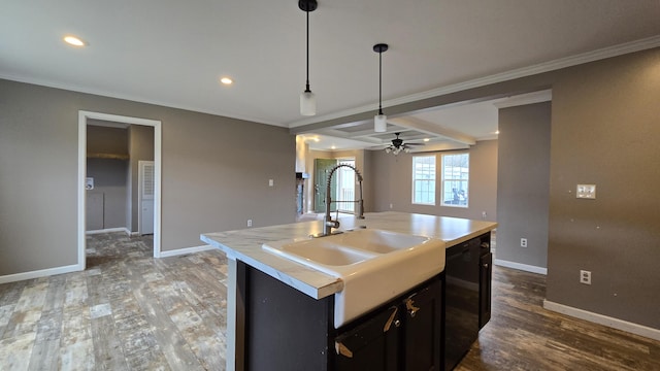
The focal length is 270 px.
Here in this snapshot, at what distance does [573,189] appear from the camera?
2.45 metres

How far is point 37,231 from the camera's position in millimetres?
3281

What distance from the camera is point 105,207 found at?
6164 mm

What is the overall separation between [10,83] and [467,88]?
519 centimetres

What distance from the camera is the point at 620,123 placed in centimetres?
223

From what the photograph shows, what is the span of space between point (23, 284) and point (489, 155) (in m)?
8.58

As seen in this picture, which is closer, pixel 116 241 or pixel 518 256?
pixel 518 256

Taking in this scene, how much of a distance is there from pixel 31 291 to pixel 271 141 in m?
3.76

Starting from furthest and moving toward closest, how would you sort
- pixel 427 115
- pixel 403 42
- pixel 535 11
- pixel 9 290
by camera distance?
1. pixel 427 115
2. pixel 9 290
3. pixel 403 42
4. pixel 535 11

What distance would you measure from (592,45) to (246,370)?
3.38 metres

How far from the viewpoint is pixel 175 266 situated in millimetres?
3746

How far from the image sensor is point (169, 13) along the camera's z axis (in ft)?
6.19

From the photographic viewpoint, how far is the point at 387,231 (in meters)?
1.80

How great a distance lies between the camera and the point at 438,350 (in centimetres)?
155

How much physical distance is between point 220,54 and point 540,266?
4589 mm

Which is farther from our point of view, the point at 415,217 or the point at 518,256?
the point at 518,256

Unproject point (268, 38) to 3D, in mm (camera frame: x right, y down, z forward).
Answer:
(-494, -1184, 2193)

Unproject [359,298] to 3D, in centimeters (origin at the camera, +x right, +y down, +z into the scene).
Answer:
(10, 39, 95)

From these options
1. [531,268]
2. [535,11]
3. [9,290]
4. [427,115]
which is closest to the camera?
[535,11]

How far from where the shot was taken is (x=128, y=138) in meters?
6.09

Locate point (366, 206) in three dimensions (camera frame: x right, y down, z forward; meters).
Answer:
(1.24, 0.72, 9.24)

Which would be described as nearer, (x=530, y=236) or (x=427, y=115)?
(x=530, y=236)

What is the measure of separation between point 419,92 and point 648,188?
87.3 inches
